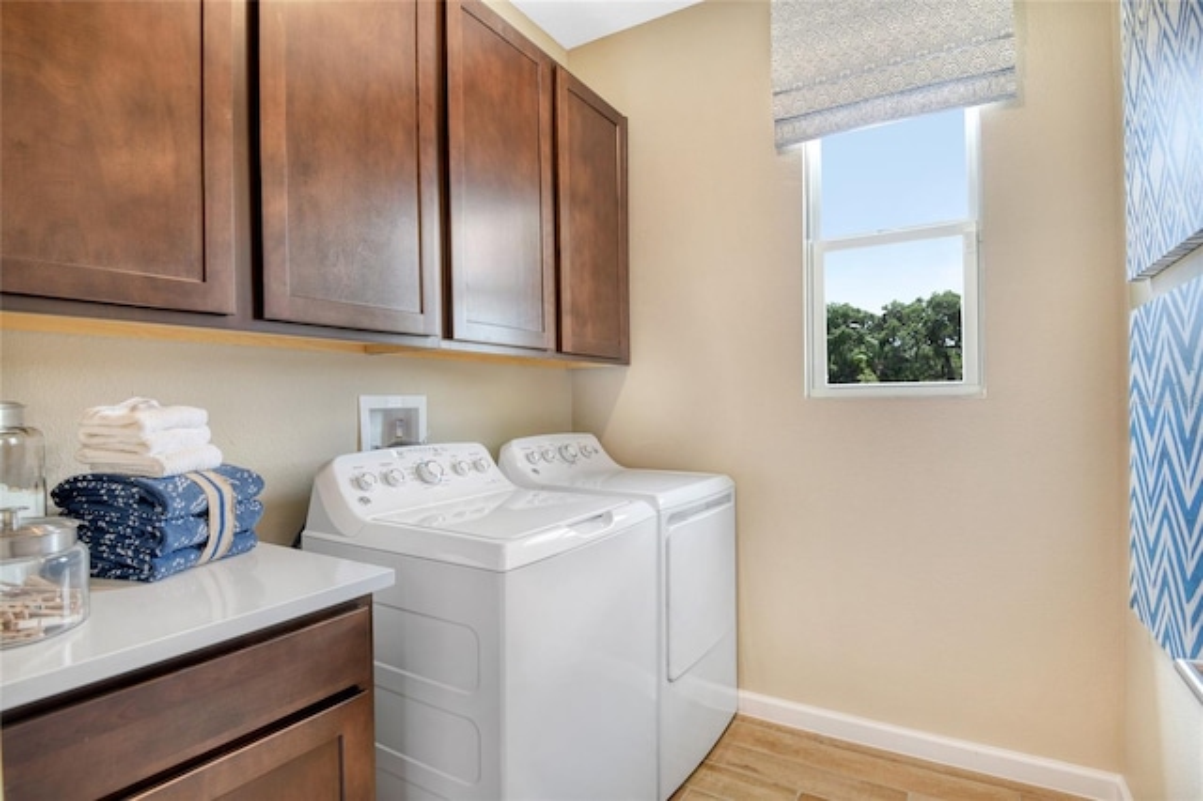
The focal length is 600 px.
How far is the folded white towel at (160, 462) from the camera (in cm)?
110.7
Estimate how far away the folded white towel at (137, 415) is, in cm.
112.4
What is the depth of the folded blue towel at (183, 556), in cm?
105.4
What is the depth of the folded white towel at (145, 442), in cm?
110.5
